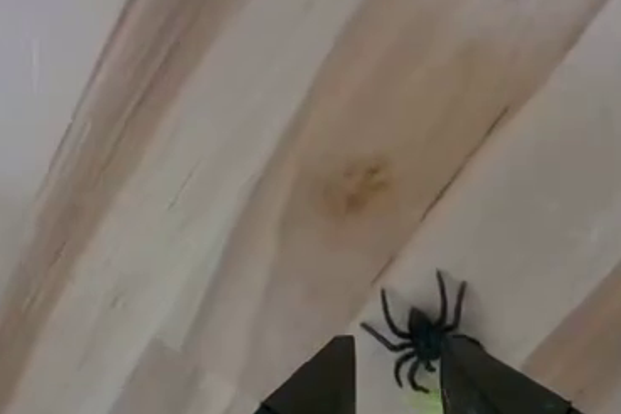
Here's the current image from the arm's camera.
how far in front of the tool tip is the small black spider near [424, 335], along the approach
approx. 3.4 centimetres
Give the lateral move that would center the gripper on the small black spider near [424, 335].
right 1.0 centimetres
